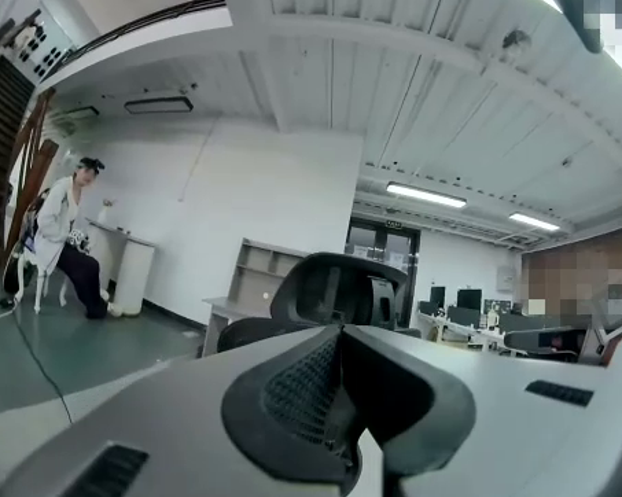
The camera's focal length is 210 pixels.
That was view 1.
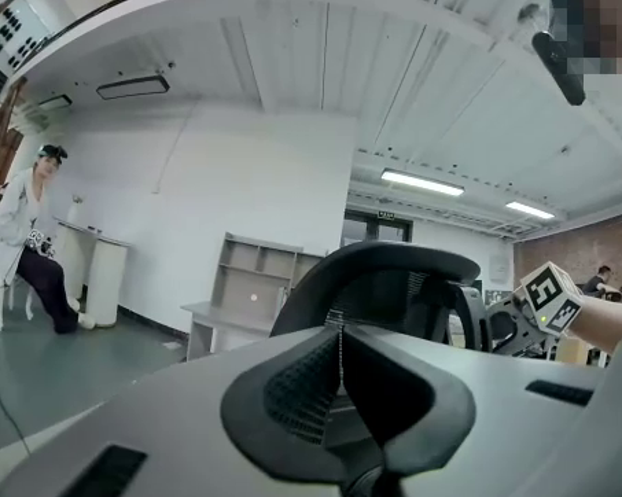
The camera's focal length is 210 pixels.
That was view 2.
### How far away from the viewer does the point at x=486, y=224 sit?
12.5 feet

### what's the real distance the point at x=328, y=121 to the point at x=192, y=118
5.2 feet

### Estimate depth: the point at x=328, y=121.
6.4 feet

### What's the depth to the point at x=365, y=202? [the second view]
13.2 feet

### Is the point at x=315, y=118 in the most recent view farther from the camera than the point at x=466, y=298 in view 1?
no

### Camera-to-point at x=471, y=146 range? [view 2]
6.2 feet

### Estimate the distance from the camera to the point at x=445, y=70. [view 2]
3.7 feet

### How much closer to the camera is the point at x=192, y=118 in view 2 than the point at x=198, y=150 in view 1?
1.1 feet

